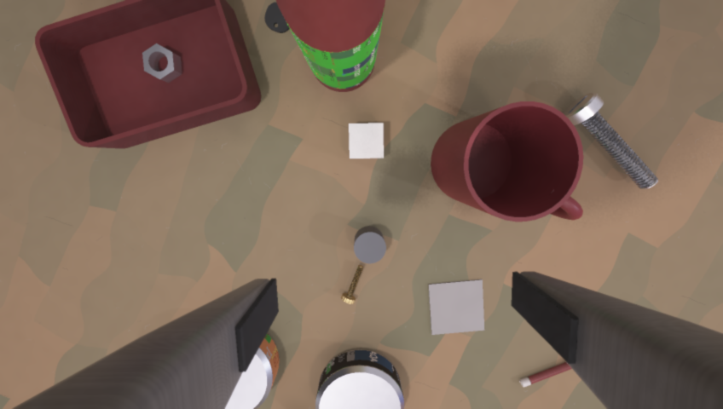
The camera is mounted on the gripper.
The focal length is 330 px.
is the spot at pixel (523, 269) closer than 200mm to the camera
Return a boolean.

False

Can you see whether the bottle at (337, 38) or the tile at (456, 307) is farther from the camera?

tile

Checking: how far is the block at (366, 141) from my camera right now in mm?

283

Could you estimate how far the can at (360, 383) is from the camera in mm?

307

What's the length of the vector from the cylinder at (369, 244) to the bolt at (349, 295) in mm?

61

